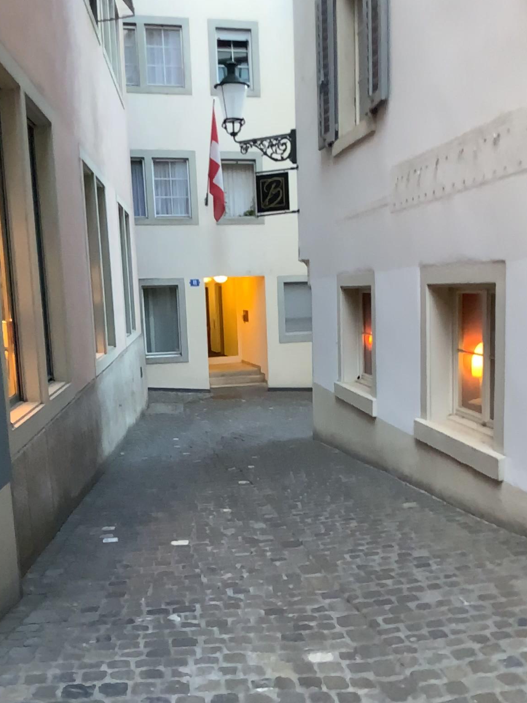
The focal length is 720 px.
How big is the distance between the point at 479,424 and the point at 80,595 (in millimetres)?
2687

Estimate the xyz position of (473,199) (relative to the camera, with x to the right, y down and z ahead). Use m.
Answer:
(1.34, -0.97, 4.63)

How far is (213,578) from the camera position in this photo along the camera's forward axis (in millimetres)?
3660

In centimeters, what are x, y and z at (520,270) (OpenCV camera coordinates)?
(142, -44, 399)

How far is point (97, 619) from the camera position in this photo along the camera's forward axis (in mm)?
3068

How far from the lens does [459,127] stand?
182 inches

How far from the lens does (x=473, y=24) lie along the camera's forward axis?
4.40 meters

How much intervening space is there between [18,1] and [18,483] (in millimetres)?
3240

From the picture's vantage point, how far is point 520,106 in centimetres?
392

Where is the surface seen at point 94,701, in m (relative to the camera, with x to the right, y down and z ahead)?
(-0.55, 1.14, 2.33)

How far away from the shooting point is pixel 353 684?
2469 mm

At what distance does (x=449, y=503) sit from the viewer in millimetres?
4903

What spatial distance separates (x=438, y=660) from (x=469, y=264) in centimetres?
279

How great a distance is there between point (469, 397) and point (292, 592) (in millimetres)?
2049

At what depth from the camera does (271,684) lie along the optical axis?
8.07 feet

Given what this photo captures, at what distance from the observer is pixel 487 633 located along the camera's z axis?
9.20 ft
